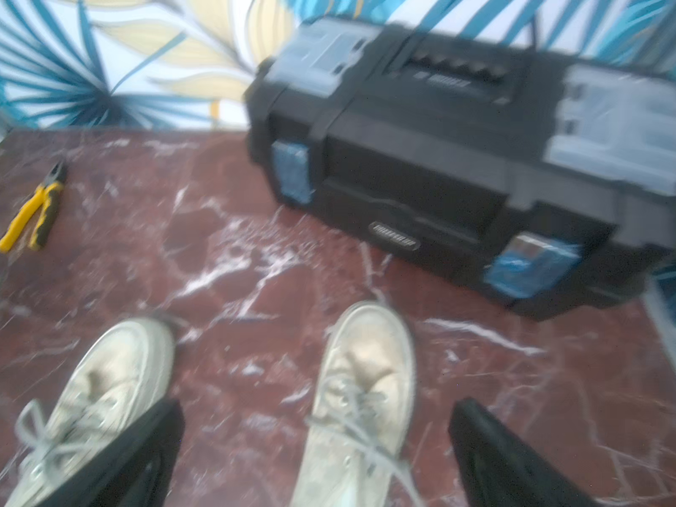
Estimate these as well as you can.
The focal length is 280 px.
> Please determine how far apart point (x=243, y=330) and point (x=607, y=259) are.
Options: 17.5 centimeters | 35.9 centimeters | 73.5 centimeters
35.9 centimeters
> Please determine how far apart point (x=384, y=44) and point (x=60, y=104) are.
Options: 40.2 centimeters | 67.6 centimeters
67.6 centimeters
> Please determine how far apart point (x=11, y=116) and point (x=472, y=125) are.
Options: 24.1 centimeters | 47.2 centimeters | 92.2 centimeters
92.2 centimeters
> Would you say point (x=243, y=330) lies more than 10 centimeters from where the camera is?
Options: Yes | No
Yes
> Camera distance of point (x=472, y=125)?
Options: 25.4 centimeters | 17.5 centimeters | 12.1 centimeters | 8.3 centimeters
25.4 centimeters
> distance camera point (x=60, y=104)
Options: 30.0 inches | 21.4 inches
21.4 inches
